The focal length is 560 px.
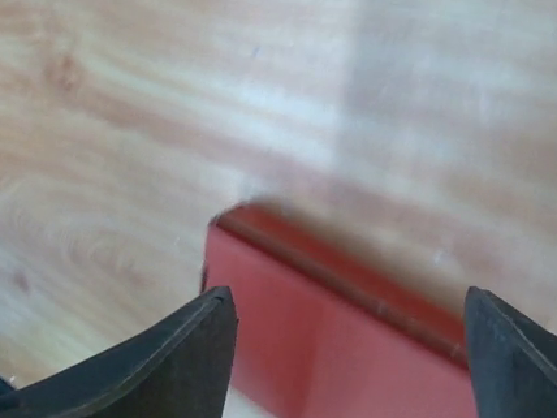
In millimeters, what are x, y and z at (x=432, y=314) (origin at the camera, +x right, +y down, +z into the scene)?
(56, 38, 196)

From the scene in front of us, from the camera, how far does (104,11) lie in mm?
272

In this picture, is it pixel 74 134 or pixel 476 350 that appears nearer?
pixel 476 350

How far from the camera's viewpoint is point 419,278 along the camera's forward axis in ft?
0.689

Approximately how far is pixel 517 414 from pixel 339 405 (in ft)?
0.437

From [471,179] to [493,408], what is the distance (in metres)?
0.094

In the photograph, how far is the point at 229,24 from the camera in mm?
230

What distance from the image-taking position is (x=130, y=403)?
82mm

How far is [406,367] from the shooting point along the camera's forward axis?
0.636 feet

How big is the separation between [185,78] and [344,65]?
0.082m

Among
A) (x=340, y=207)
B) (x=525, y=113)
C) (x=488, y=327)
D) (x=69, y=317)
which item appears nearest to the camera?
(x=488, y=327)

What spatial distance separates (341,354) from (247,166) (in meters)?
0.091

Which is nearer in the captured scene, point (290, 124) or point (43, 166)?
point (290, 124)

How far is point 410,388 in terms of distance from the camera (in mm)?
195

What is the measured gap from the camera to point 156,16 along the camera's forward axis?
9.98 inches

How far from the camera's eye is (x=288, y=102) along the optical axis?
0.224 m

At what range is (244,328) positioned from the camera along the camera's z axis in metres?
0.238

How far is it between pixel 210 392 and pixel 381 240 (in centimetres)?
11.1

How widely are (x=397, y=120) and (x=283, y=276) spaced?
7.3 centimetres

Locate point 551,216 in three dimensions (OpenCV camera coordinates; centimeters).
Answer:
(8.9, 0.2, 17.2)

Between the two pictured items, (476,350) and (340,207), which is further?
(340,207)

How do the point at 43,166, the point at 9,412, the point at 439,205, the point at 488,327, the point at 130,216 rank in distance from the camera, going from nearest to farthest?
the point at 9,412 → the point at 488,327 → the point at 439,205 → the point at 130,216 → the point at 43,166

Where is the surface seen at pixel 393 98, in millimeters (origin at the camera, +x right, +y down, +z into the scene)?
(41, -39, 195)
